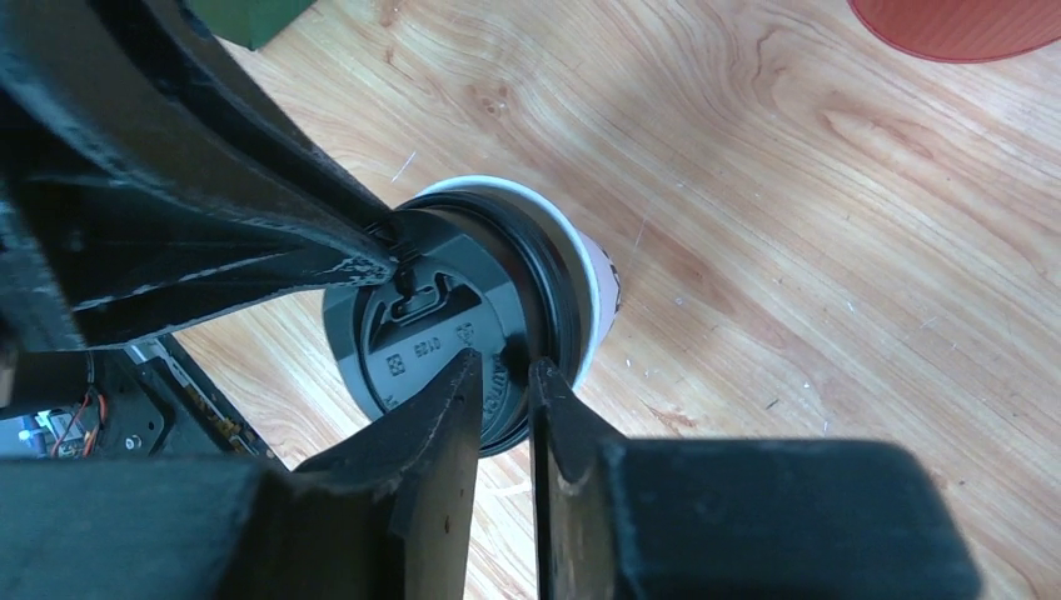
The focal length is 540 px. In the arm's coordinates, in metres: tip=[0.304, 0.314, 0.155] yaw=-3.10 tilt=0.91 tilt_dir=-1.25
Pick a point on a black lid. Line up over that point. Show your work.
Black lid: at (481, 294)
Spot straight below the gripper: (510, 359)
Gap right in the picture ≈ -0.008 m
Gap up in the picture ≈ 0.018 m
Picture right, in the arm's axes = (cos(yaw), sin(yaw)) = (cos(-3.10), sin(-3.10)) = (-0.999, -0.042)
Picture up, in the arm's axes = (-sin(yaw), cos(yaw)) = (0.042, -0.999)
Move = gap right × picture right + gap up × picture up = -0.008 × (-0.999, -0.042) + 0.018 × (0.042, -0.999) = (0.009, -0.018) m
New position = tip + move = (0.304, 0.314) + (0.009, -0.018) = (0.313, 0.296) m
Distance to move = √(0.009² + (-0.018)²) = 0.02012 m
Lined up before the move (within 0.02 m)? 0.02012 ≥ 0.02, so no
